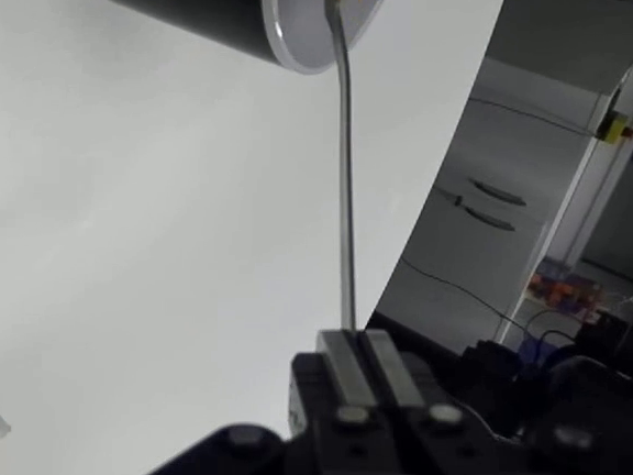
1. Relative to the camera, is the point at (x=53, y=35) nearer than the point at (x=432, y=139)? Yes or no?
Yes.
2. Relative to the camera, is the point at (x=580, y=304) nearer than the point at (x=84, y=43)? Yes or no?
No.
3. Relative to the camera, is the point at (x=286, y=282) nearer than the point at (x=456, y=266)? Yes or no?
Yes.
